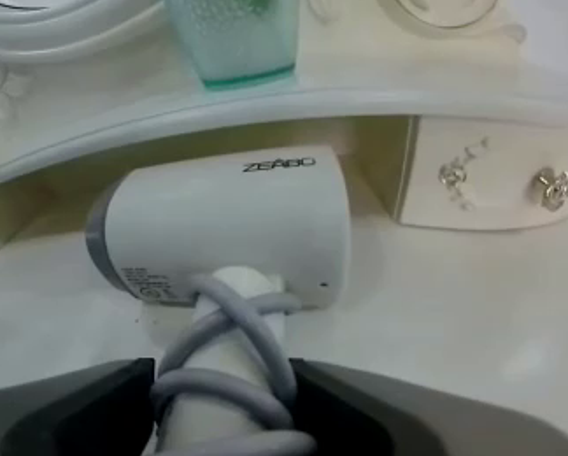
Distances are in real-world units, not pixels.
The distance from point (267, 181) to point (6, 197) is 29.3 centimetres.
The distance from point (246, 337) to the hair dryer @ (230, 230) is 4.0 centimetres.
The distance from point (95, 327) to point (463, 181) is 21.7 centimetres.
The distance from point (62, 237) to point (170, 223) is 17.6 centimetres.
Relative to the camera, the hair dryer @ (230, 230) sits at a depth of 9.9 centimetres.
